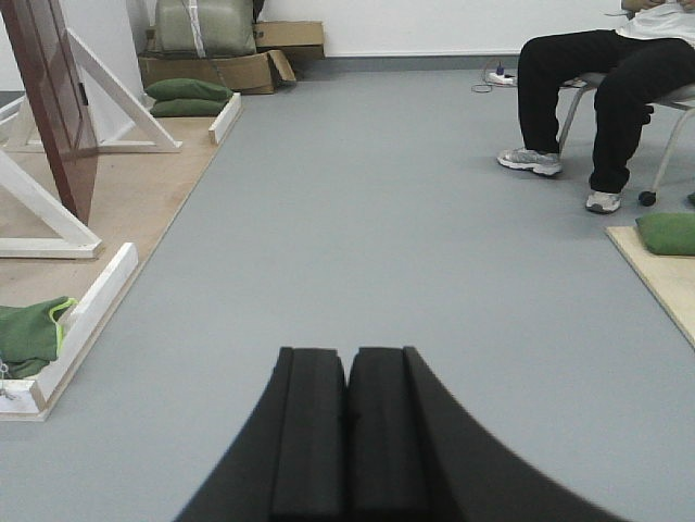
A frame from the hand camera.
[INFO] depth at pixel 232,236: 1.98 m
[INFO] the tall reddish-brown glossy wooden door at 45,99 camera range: 1.72 m
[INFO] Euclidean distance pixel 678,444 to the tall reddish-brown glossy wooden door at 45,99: 1.97 m
